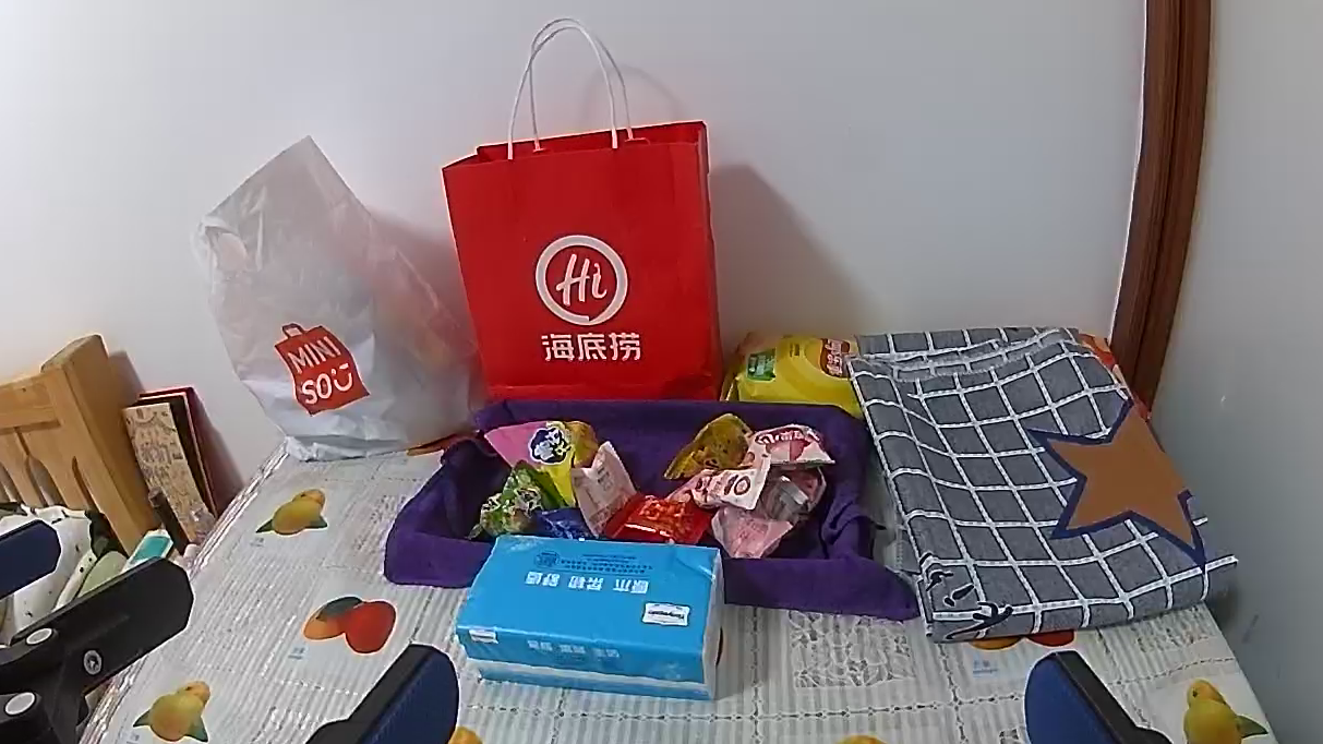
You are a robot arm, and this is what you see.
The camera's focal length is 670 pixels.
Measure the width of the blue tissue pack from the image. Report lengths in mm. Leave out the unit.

93

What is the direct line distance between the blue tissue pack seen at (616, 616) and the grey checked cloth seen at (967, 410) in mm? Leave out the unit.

375

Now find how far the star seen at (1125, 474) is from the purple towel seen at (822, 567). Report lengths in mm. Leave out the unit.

279

